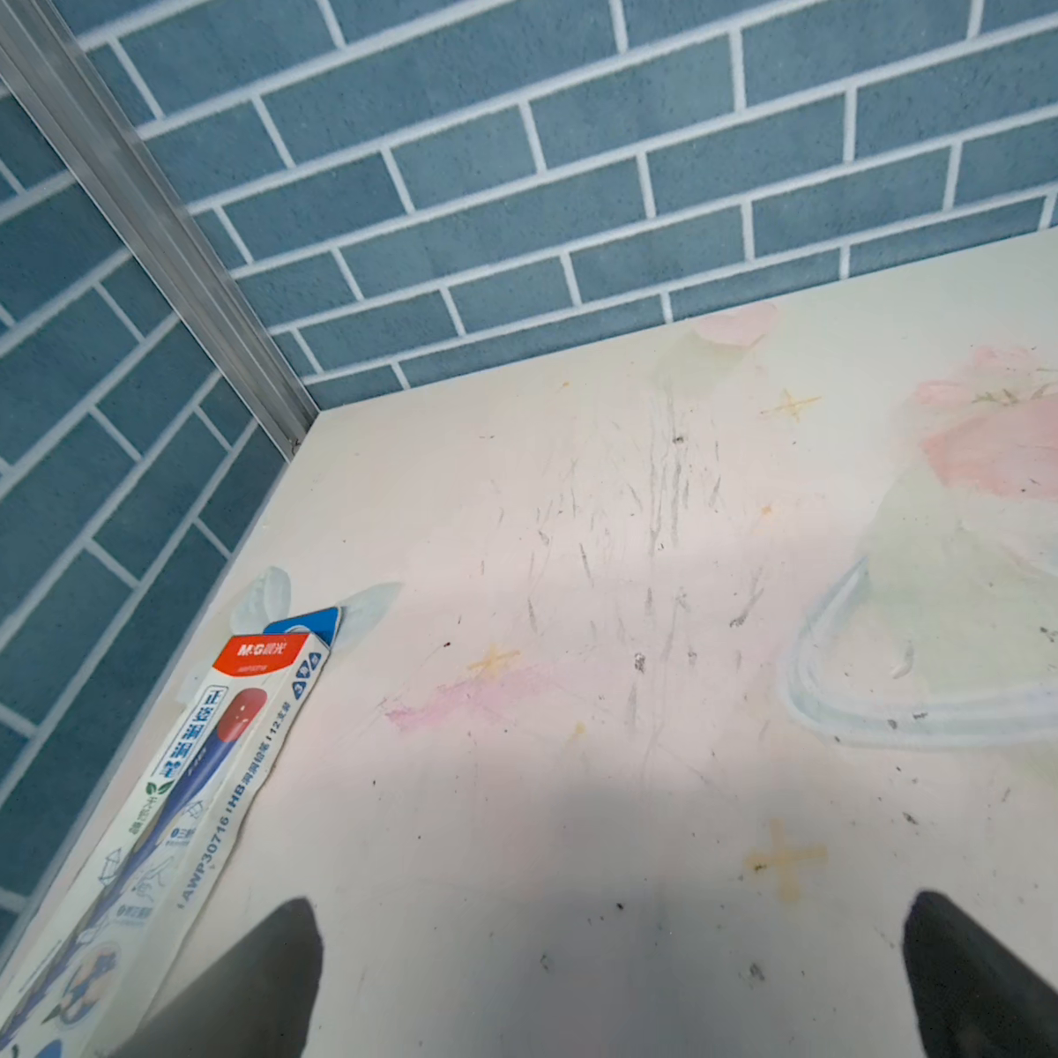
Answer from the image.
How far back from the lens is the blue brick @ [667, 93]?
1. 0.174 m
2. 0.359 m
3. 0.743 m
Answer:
2.
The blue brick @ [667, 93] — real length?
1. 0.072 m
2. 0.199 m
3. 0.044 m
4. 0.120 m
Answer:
4.
